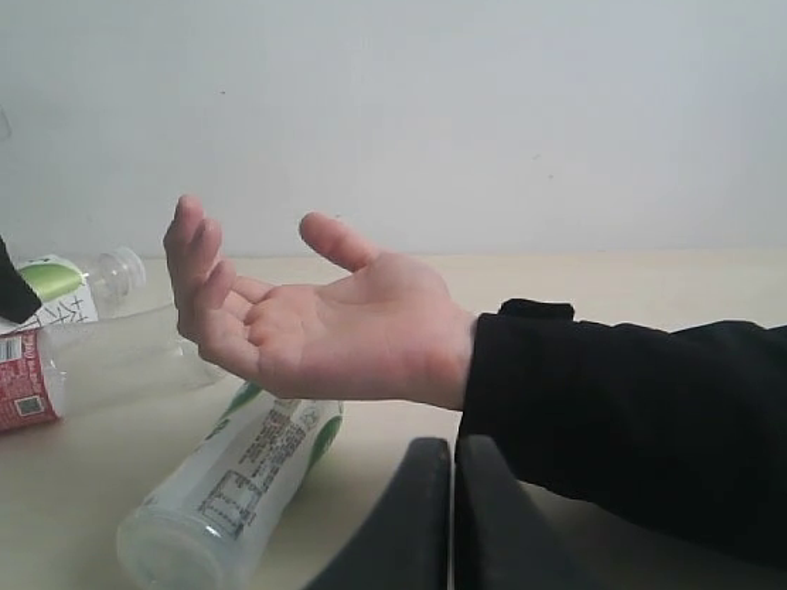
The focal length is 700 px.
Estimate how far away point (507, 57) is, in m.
0.601
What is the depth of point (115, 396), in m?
0.496
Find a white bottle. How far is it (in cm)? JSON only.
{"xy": [191, 544], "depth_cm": 30.4}
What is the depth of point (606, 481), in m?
0.278
